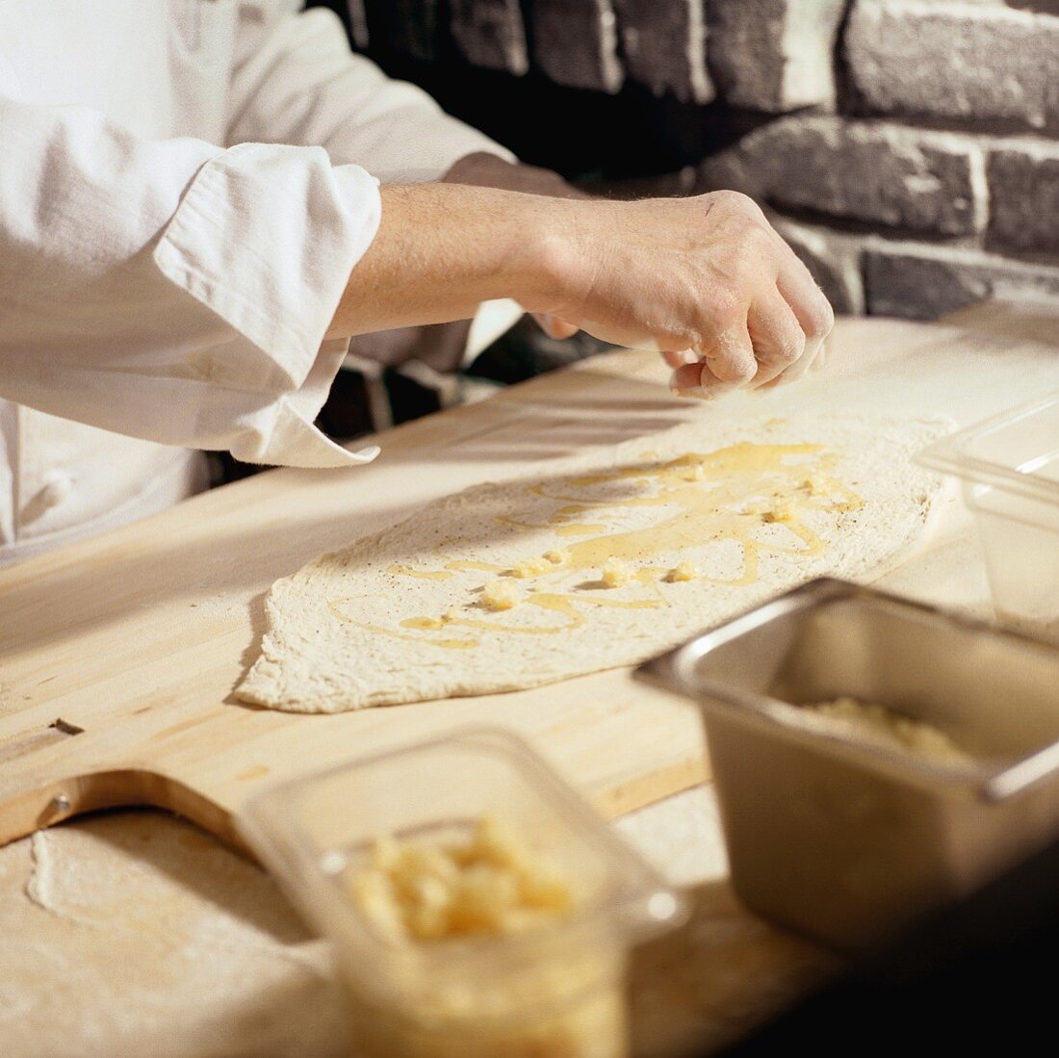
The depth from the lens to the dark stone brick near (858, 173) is 150.5 centimetres.
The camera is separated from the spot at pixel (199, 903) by 86.6 centimetres.
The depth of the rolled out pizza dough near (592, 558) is 107.7 centimetres.
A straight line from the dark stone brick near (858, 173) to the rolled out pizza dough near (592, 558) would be 55.0 centimetres long.
